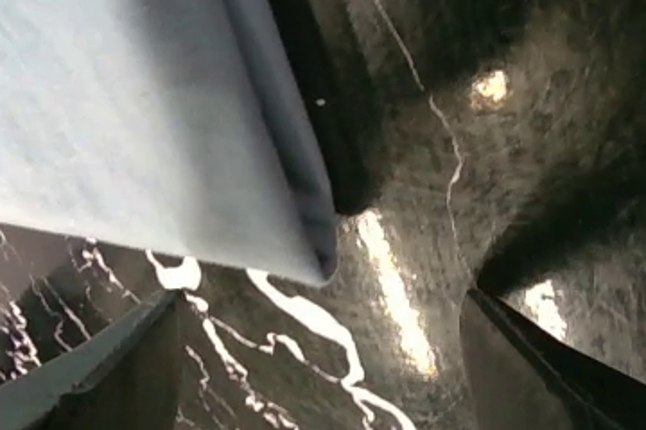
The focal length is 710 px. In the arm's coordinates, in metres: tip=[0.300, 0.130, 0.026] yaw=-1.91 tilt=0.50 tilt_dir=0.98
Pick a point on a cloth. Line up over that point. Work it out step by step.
Cloth: pixel (13, 25)
Where the gripper would land: (358, 250)
Offset right in the image: about -0.066 m
Offset up in the image: about 0.050 m
Image right, in the arm's axes = (cos(yaw), sin(yaw)) = (cos(-1.91), sin(-1.91)) = (-0.333, -0.943)
Image up, in the arm's axes = (-sin(yaw), cos(yaw)) = (0.943, -0.333)
Move = offset right * image right + offset up * image up = -0.066 * (-0.333, -0.943) + 0.050 * (0.943, -0.333) = (0.069, 0.046) m
New position = tip + move = (0.300, 0.130) + (0.069, 0.046) = (0.369, 0.176) m
Distance to move = sqrt(0.069^2 + 0.046^2) = 0.083 m
Lined up before moving (within 0.02 m)? 0.083 >= 0.02, so no
